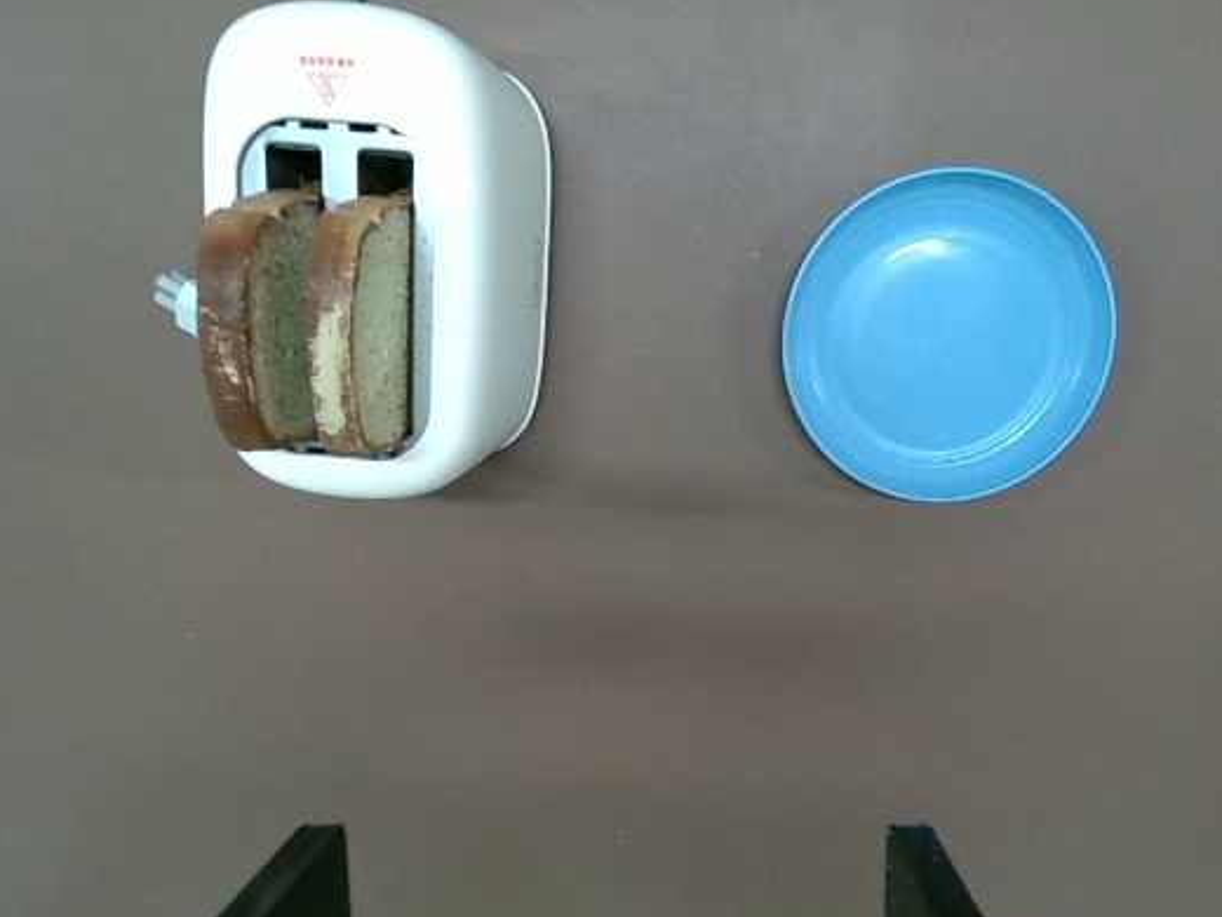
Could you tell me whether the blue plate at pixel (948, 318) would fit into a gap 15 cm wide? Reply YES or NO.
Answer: NO
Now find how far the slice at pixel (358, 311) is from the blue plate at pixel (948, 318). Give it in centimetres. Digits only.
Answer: 35.7
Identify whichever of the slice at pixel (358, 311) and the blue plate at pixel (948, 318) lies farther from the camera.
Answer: blue plate
